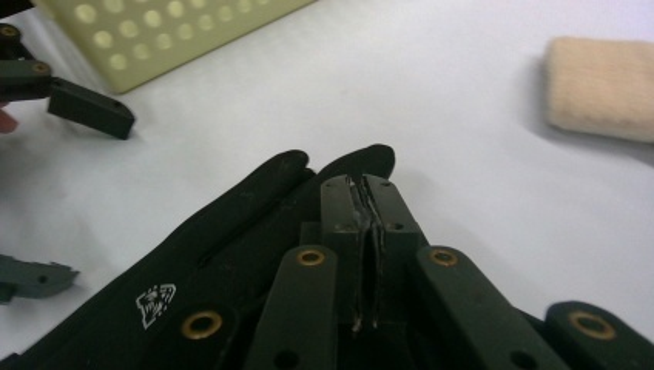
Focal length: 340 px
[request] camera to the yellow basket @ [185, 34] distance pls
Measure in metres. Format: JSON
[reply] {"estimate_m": 0.219}
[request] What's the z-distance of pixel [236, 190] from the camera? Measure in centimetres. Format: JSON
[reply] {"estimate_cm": 16.0}
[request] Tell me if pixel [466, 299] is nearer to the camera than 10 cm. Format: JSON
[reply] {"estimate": true}
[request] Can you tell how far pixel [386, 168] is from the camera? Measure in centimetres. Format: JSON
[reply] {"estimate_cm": 16.8}
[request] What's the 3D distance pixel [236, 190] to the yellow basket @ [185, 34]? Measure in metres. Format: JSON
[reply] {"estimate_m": 0.128}
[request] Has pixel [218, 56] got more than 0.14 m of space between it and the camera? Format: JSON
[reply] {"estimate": true}
